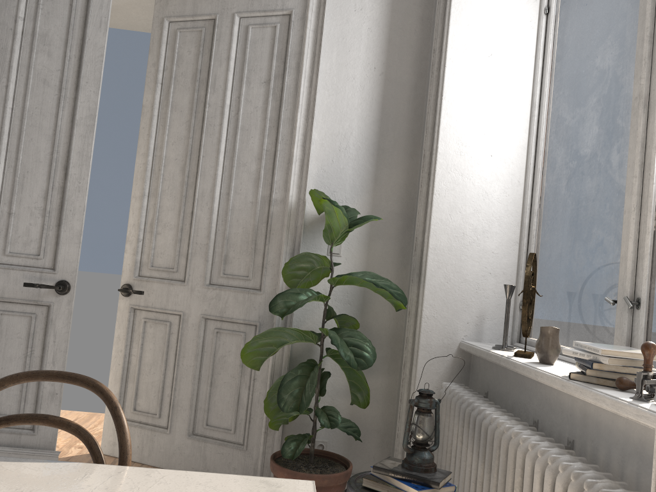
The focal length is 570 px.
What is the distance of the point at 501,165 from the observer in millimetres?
2846

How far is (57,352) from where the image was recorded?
3.02 metres

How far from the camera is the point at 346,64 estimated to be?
3185 mm

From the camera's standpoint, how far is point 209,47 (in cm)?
340

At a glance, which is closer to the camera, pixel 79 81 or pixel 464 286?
pixel 464 286

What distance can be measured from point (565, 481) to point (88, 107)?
2.86 meters

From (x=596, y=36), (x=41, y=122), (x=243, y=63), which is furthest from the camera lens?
(x=243, y=63)

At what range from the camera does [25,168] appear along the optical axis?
10.1 ft

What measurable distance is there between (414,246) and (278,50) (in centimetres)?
138

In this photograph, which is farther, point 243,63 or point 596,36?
point 243,63

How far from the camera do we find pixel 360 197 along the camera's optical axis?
10.4ft

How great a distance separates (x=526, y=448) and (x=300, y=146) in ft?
6.50

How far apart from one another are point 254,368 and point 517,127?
180 centimetres

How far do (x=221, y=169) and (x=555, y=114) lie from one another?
71.3 inches

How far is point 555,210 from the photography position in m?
2.60

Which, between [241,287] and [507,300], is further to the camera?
[241,287]

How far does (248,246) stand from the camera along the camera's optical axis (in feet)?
10.5

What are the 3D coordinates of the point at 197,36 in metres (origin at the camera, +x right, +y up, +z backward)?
(-0.79, 1.30, -3.44)

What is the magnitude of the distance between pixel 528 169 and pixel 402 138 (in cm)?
72

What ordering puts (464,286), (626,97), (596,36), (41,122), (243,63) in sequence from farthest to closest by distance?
(243,63), (41,122), (464,286), (596,36), (626,97)

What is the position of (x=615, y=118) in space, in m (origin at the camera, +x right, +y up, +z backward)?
(1.10, 0.51, -2.18)

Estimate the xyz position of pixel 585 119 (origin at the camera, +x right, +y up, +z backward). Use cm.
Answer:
(109, 56, -241)

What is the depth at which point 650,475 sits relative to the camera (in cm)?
141
